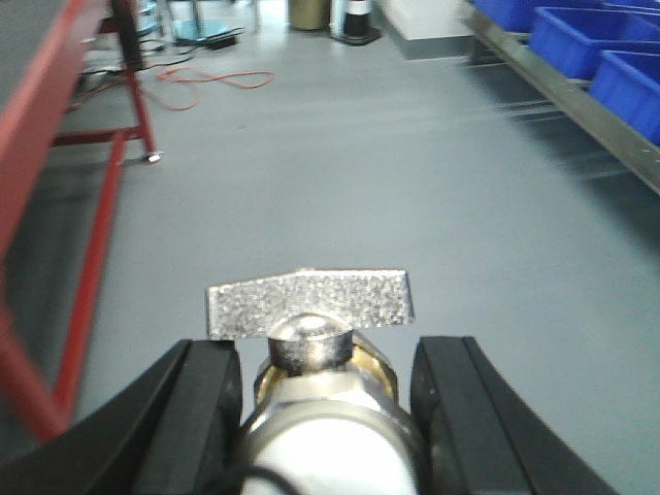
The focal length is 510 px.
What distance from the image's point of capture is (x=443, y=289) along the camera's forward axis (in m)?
1.561

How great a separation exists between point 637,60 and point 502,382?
2.029m

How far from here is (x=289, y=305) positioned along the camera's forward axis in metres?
0.124

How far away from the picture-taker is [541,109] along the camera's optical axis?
2.425m

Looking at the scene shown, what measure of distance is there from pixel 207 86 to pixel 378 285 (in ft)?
8.214

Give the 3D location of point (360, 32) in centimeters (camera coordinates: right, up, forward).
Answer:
(25.0, 109.9, 293.2)

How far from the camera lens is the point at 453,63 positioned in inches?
109.47

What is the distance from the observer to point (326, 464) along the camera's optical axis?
0.308 ft

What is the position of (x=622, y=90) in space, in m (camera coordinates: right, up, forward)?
(1.005, 0.440, 1.684)

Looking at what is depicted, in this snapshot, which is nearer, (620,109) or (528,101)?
(620,109)

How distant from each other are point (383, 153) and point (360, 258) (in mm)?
628

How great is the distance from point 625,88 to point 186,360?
1.930 m

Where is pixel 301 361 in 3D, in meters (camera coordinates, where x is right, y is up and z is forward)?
(-0.003, -0.031, 0.115)

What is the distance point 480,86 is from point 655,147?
1.143m

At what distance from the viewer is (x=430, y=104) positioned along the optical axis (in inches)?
95.69

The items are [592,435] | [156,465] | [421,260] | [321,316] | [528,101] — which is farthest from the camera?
[528,101]

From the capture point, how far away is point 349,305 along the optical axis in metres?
0.126

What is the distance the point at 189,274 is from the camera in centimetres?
156.6

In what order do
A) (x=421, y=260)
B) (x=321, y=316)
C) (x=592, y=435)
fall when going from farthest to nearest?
(x=421, y=260) > (x=592, y=435) > (x=321, y=316)

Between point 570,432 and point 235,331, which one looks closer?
point 235,331

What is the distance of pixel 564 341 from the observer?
1430 mm

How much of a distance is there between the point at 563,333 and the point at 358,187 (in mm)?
853

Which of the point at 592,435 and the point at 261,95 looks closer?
the point at 592,435
